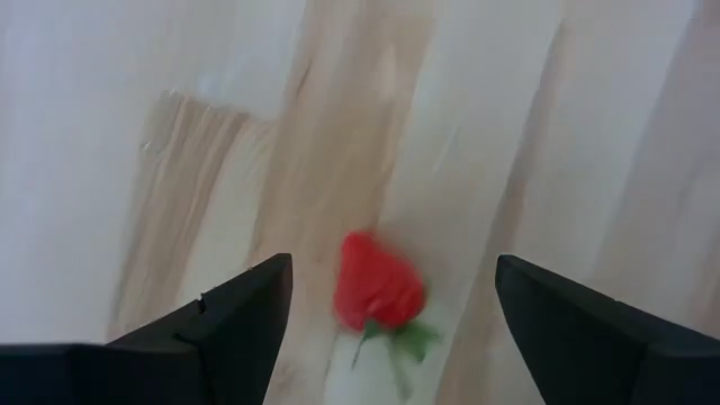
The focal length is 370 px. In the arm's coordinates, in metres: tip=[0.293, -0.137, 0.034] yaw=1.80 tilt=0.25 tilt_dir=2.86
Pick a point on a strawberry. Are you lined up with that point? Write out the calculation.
Strawberry: at (378, 299)
Going straight down, the gripper lands at: (385, 253)
Offset right in the image ≈ -0.004 m
Offset up in the image ≈ -0.016 m
Image right, in the arm's axes = (cos(yaw), sin(yaw)) = (cos(1.80), sin(1.80)) = (-0.227, 0.974)
Image up, in the arm's axes = (-sin(yaw), cos(yaw)) = (-0.974, -0.227)
Move = offset right · image right + offset up · image up = -0.004 · (-0.227, 0.974) + (-0.016) · (-0.974, -0.227) = (0.016, 0.000) m
New position = tip + move = (0.293, -0.137) + (0.016, 0.000) = (0.309, -0.137) m
Length of the move = √(0.016² + 0.000²) = 0.016 m
Lined up (within 0.02 m)? 0.016 < 0.02, so yes
